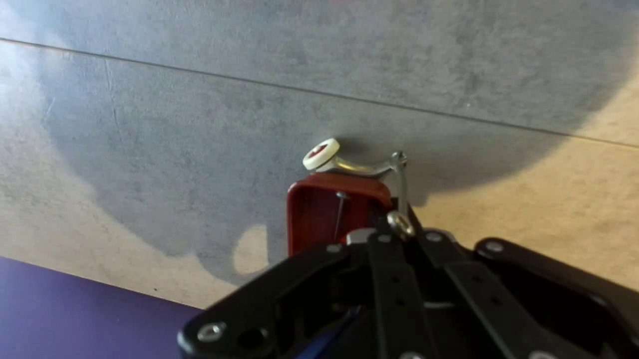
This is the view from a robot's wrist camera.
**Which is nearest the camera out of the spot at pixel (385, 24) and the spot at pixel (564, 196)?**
the spot at pixel (385, 24)

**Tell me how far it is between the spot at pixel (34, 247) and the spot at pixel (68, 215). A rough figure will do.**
~79 millimetres

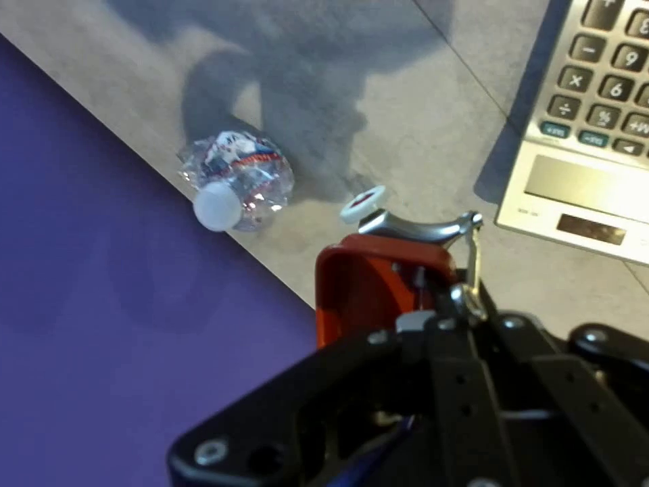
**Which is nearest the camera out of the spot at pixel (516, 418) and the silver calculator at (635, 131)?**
the spot at pixel (516, 418)

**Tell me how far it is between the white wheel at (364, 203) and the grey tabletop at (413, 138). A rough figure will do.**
~132 millimetres

